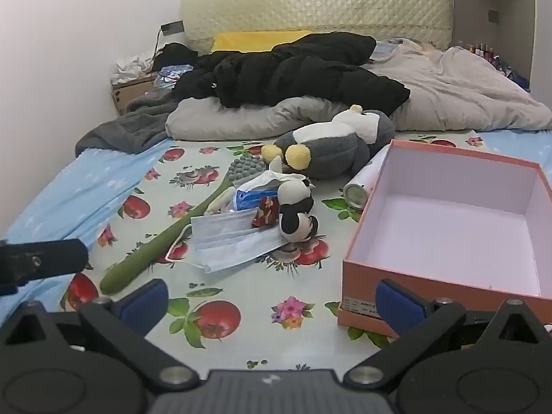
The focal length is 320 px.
[request] If the true camera distance of the small black-and-white plush near (x=297, y=227) were mistakenly recorded as the distance of the black jacket near (x=319, y=65), would the recorded value for the black jacket near (x=319, y=65) be too low or too high?
[reply] too low
[request] Is it false that the small black-and-white plush near (x=297, y=227) is closer to the camera than the black jacket near (x=319, y=65)?
[reply] no
